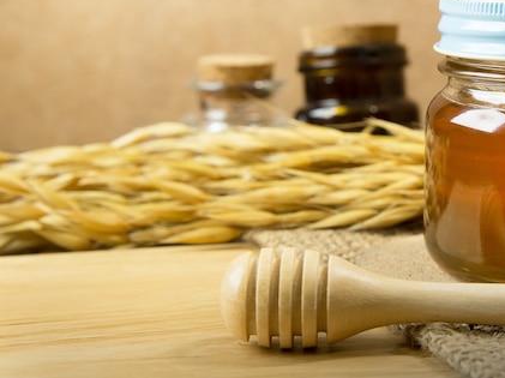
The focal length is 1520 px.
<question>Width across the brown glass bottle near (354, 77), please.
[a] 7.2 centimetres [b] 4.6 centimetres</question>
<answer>b</answer>
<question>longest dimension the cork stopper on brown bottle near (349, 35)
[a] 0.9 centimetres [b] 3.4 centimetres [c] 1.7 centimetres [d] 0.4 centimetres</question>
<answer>b</answer>
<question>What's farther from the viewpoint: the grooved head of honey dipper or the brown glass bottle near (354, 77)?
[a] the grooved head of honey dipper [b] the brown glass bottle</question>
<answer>b</answer>
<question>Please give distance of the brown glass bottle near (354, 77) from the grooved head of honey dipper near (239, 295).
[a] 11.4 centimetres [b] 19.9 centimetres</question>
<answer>b</answer>
